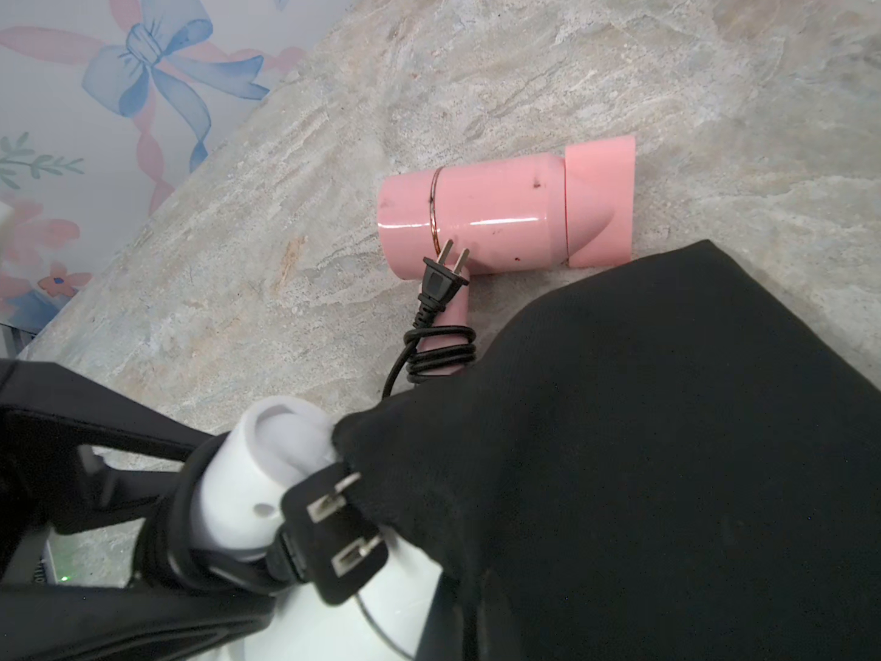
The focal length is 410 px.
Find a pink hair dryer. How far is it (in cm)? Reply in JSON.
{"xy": [539, 211], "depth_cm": 22.0}
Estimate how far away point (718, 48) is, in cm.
28.6
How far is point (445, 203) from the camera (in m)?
0.23
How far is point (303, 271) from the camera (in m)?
0.34
